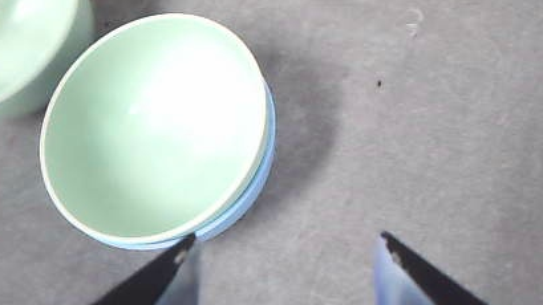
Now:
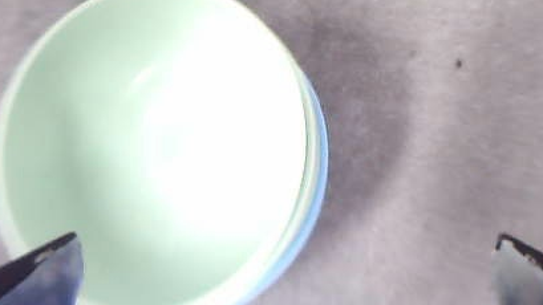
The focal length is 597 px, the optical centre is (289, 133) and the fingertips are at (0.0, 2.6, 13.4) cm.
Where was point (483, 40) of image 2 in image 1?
[398, 67]
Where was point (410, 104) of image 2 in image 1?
[341, 111]
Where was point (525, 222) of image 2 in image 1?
[420, 197]
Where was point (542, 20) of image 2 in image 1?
[441, 54]
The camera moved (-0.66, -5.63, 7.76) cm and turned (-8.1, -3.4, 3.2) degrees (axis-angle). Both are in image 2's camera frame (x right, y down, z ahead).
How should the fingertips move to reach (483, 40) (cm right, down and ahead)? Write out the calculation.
Match in image 1: (398, 67)
Lens distortion: small
With the camera's turn undone = (398, 67) rotated by (8.1, 3.4, -3.2) degrees = (432, -29)
Shift in y = -29 - 40 = -69 px
Pixels from centre = -29 - 133 = -162 px
Depth = (focal length * move down - pixels from centre * move ahead) / shift = (597 * (-5.63) - (-162) * 7.76) / (-69) = (-3361.11 - (-1257.12)) / (-69) = -2103.99 / (-69) = 30.5 cm
Right of the camera = (x - centre x) * depth / focal length = (483 - 289) * 30.5 / 597 = 9.9 cm
Down from the camera = (y - centre y) * depth / focal length = (40 - 133) * 30.5 / 597 = -4.8 cm
Offset = (right, down, depth) - fingertips = (9.9, -4.8, 30.5) - (0.0, 2.6, 13.4) = (9.9, -7.4, 17.1) cm
Between the fingers? no
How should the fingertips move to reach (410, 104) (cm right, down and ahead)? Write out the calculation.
Match in image 1: (341, 111)
Lens distortion: small
With the camera's turn undone = (341, 111) rotated by (8.1, 3.4, -3.2) degrees = (374, 21)
Shift in y = 21 - 104 = -83 px
Pixels from centre = 21 - 133 = -112 px
Depth = (focal length * move down - pixels from centre * move ahead) / shift = (597 * (-5.63) - (-112) * 7.76) / (-83) = (-3361.11 - (-869.12)) / (-83) = -2491.99 / (-83) = 30.0 cm
Right of the camera = (x - centre x) * depth / focal length = (410 - 289) * 30.0 / 597 = 6.1 cm
Down from the camera = (y - centre y) * depth / focal length = (104 - 133) * 30.0 / 597 = -1.5 cm
Offset = (right, down, depth) - fingertips = (6.1, -1.5, 30.0) - (0.0, 2.6, 13.4) = (6.1, -4.1, 16.6) cm
Between the fingers? no
